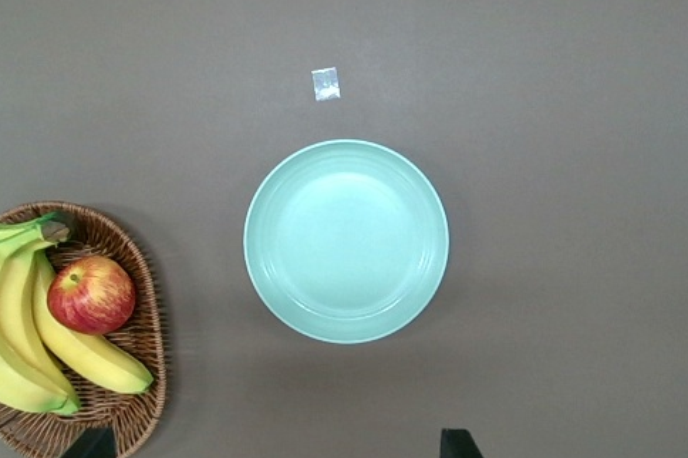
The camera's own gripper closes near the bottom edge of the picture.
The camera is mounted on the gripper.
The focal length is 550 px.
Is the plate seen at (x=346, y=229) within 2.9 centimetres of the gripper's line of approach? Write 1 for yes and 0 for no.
0
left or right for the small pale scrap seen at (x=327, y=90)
Right.
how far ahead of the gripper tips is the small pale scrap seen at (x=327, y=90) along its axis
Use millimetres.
392 millimetres.
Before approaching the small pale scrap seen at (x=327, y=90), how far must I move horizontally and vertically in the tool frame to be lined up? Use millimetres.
Right by 23 millimetres, up by 168 millimetres.
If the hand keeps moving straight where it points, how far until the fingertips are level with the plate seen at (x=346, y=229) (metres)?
0.388 metres.
